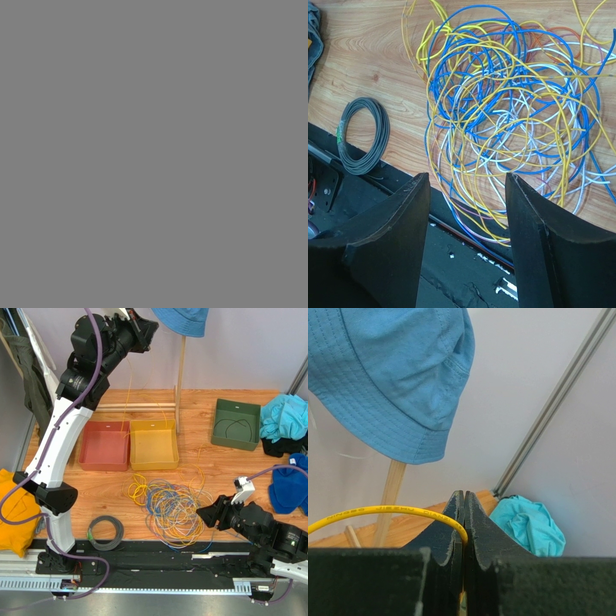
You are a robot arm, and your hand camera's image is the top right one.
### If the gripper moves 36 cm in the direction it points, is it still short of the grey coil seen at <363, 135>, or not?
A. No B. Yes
A

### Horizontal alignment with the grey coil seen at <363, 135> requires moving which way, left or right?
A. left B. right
A

